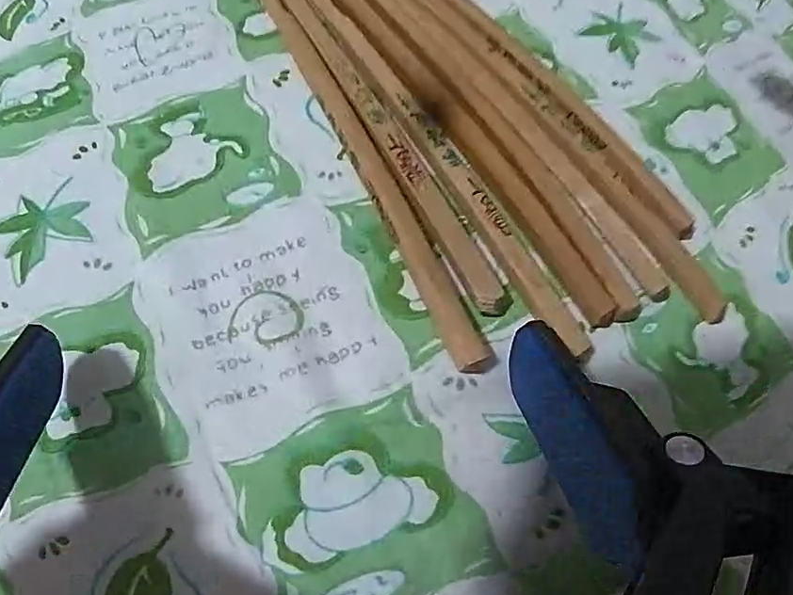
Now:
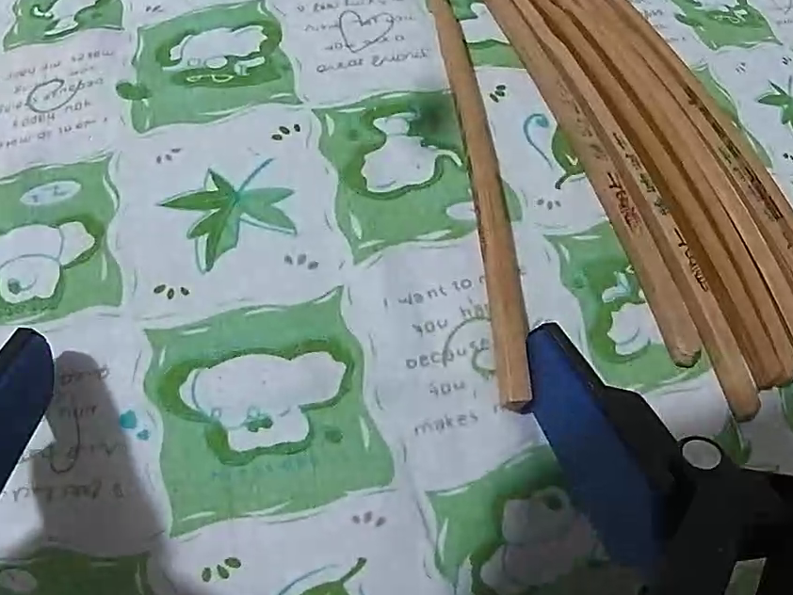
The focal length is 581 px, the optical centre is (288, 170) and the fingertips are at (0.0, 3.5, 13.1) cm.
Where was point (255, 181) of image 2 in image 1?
[58, 199]
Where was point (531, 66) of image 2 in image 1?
[317, 46]
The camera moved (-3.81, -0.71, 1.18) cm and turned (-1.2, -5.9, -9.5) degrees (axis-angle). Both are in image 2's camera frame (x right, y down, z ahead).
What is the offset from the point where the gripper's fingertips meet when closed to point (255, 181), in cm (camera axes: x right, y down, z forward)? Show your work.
Match in image 1: (58, 199)
Lens distortion: too large to triangulate
Depth by eye ≈ 14.0 cm
Right of the camera = (x − centre x) × depth / focal length = (255 − 288) × 14.0 / 581 = -0.8 cm
Down from the camera = (y − centre y) × depth / focal length = (181 − 170) × 14.0 / 581 = 0.3 cm
Offset = (right, down, depth) − fingertips = (-0.8, 0.3, 14.0) − (0.0, 3.5, 13.1) = (-0.8, -3.2, 0.9) cm
Between the fingers? no
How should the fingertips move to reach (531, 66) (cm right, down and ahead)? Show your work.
Match in image 1: (317, 46)
Lens distortion: too large to triangulate
Depth by eye ≈ 15.4 cm
Right of the camera ≈ 6.9 cm
Down from the camera ≈ -3.0 cm
Offset = (right, down, depth) − fingertips = (6.9, -3.0, 15.4) − (0.0, 3.5, 13.1) = (6.9, -6.5, 2.3) cm
Between the fingers? no
